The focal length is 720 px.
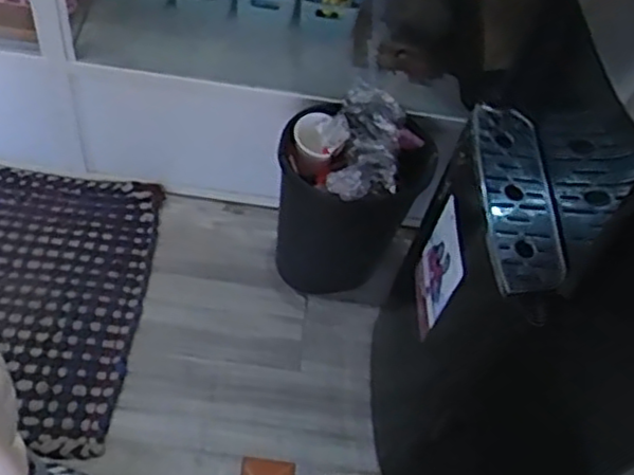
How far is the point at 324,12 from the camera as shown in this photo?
1.193 m

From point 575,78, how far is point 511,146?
13.9 centimetres

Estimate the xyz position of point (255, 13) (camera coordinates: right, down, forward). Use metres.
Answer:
(-0.102, -0.373, 1.186)

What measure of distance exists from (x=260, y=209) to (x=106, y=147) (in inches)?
11.96

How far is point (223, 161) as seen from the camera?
1.293m

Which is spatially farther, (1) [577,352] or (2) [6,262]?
(2) [6,262]

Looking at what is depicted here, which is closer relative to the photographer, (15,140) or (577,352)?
(577,352)

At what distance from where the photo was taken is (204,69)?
1179 millimetres

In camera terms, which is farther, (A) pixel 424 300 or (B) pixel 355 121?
(B) pixel 355 121

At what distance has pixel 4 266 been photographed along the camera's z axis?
122.0cm

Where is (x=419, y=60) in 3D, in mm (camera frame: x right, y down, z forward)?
(176, -303, 1231)

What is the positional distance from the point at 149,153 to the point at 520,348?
73.3 centimetres

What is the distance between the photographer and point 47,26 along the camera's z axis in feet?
3.462

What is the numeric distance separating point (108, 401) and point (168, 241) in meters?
0.322

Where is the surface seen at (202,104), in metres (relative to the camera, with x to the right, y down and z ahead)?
(-0.198, -0.231, 1.238)

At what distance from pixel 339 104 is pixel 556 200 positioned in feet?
1.430

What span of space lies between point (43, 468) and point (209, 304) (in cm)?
37.8

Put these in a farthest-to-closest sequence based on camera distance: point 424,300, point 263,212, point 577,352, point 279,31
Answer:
point 263,212
point 279,31
point 577,352
point 424,300

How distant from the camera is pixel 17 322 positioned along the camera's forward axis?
117.6 centimetres

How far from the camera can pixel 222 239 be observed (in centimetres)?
133.2

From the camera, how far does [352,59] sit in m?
1.198

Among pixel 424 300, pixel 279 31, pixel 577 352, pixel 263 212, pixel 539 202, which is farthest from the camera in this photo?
pixel 263 212

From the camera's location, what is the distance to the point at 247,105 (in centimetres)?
121.4
